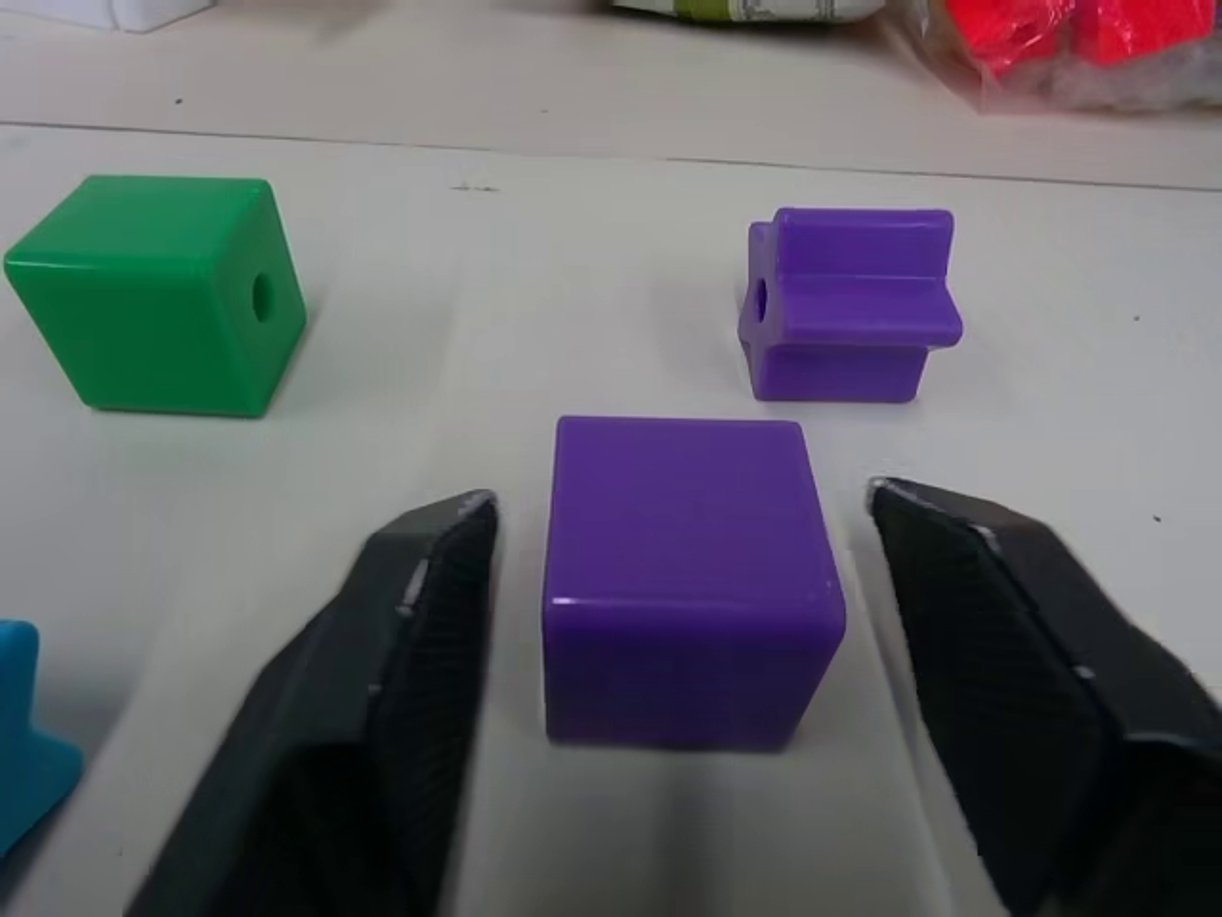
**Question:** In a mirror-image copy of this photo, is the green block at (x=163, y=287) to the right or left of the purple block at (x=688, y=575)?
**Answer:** right

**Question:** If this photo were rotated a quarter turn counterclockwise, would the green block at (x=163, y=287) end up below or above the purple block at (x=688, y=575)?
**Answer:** below

